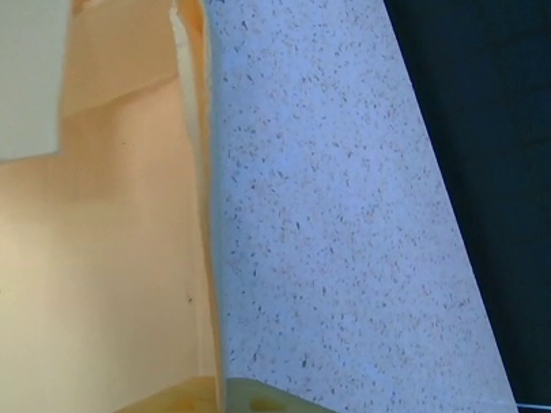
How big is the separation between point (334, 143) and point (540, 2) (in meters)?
0.178

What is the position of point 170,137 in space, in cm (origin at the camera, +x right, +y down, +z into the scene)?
(-2.6, -1.7, 13.1)

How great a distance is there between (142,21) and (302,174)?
20.1 centimetres

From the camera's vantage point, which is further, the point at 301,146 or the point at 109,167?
the point at 301,146

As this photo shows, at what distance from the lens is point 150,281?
132 mm

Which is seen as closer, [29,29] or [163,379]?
[29,29]

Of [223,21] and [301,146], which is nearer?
[223,21]

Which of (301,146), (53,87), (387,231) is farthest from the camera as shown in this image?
(387,231)

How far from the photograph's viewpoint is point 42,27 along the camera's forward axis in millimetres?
80

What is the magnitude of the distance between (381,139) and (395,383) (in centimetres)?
15.9

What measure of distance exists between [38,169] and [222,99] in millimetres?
130

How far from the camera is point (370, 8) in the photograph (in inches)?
15.32

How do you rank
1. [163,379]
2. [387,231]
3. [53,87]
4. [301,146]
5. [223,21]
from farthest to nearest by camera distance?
[387,231], [301,146], [223,21], [163,379], [53,87]

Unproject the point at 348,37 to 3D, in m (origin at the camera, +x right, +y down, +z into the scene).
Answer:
(0.048, -0.112, 0.360)

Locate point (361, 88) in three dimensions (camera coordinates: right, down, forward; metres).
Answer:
(0.056, -0.078, 0.362)

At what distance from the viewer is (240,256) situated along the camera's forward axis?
25.4 cm

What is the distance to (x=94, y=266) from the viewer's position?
0.138 meters

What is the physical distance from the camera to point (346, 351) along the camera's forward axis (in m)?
0.304

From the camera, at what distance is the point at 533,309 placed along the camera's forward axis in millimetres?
456

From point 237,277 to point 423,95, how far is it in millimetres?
258

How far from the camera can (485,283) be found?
0.468 m

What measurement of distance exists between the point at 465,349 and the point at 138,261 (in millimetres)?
346

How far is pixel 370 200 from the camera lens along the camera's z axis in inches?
13.72
